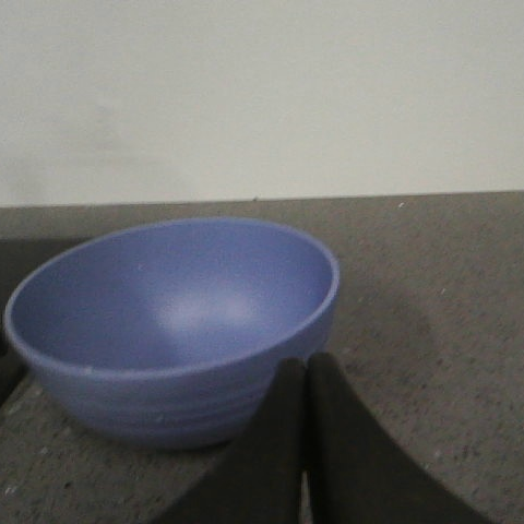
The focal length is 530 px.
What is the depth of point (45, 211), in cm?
54.5
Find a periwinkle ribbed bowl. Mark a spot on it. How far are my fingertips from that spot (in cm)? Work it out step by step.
Where the fingertips would meet: pixel (312, 395), depth: about 11.7 cm
Periwinkle ribbed bowl: pixel (157, 328), depth: about 31.5 cm
Ahead = object depth - fingertip depth = 31.5 - 11.7 = 19.8 cm
Right of the fingertips: about -9.0 cm
Down from the fingertips: about 1.4 cm
Straight-line distance = sqrt(ahead^2 + right^2 + down^2) = sqrt(19.8^2 + (-9.0)^2 + 1.4^2) = 21.8 cm
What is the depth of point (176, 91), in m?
0.524
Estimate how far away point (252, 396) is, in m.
0.205
